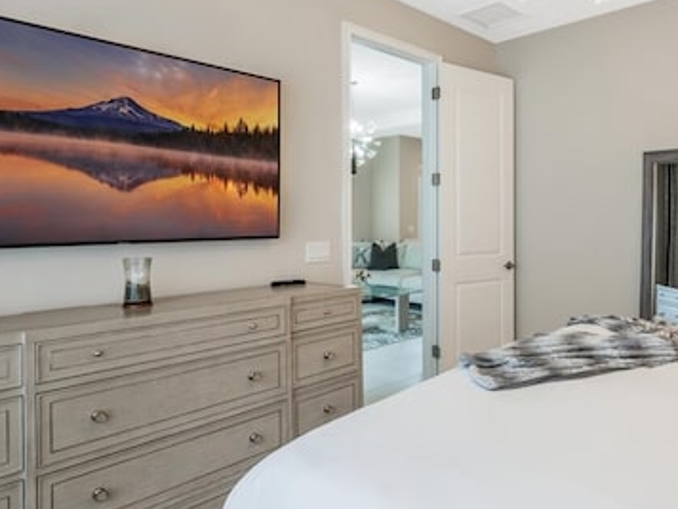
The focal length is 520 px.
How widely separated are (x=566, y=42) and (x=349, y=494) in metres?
3.52

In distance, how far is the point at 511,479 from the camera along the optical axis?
3.20 ft

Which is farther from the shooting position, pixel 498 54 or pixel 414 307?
pixel 414 307

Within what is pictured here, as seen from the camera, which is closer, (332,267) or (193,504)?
(193,504)

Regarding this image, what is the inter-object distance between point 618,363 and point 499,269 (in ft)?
7.23

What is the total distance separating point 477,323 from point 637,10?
2.40 m

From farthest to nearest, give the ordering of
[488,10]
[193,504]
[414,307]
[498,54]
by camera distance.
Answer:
[414,307] → [498,54] → [488,10] → [193,504]

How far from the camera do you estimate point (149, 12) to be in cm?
239

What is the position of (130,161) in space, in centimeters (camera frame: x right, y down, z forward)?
(-81, -38, 230)

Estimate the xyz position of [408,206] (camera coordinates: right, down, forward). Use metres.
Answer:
(1.22, -0.81, 8.67)

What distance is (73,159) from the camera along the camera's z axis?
2.16m

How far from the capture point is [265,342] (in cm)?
229

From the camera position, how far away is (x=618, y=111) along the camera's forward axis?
3.16 metres

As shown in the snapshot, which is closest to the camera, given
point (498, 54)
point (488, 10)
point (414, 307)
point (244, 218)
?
point (244, 218)

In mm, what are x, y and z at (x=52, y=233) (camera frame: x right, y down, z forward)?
(-1004, -84, 2139)

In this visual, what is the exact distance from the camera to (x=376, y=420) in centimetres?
133

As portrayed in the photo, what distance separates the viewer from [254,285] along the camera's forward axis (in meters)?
2.75

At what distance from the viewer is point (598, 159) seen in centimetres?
328

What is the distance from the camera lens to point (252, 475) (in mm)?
1259

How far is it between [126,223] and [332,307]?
92cm

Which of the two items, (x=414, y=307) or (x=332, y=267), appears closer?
(x=332, y=267)

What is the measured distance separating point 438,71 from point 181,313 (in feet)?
7.91

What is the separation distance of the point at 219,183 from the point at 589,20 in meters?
2.72
